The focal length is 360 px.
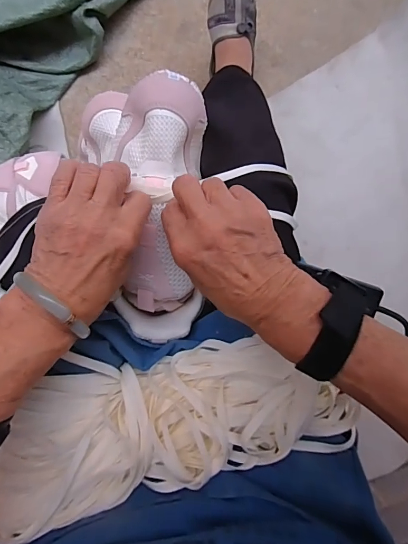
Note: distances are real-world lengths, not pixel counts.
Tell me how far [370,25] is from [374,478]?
0.893m

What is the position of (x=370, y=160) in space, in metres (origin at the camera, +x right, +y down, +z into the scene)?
(0.340, -0.244, 0.769)

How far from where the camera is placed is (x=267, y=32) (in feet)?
2.326

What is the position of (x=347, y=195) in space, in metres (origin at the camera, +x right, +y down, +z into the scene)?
(0.292, -0.171, 0.774)

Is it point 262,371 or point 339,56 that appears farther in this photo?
point 339,56

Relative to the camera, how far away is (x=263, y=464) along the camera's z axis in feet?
1.124

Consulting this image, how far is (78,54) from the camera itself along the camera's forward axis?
0.649 metres

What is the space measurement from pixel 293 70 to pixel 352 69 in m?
0.123

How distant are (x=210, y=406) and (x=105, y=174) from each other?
217mm

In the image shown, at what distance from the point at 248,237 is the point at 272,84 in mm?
601

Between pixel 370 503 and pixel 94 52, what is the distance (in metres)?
0.778

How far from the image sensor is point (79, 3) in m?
0.578

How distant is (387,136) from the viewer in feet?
2.507

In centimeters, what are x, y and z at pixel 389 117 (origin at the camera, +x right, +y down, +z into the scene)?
(38.0, -33.1, 75.9)

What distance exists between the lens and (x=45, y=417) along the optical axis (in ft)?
1.071

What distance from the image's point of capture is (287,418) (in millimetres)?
336

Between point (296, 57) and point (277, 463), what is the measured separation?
723mm

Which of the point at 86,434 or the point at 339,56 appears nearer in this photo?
the point at 86,434

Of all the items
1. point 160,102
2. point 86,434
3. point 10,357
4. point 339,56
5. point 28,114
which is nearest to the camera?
point 10,357

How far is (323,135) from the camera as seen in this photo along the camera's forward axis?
747 mm

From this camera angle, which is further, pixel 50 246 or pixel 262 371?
pixel 262 371

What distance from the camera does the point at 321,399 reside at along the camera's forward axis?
34.7cm

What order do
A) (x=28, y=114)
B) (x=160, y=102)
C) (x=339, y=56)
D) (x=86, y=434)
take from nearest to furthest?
(x=160, y=102) → (x=86, y=434) → (x=28, y=114) → (x=339, y=56)
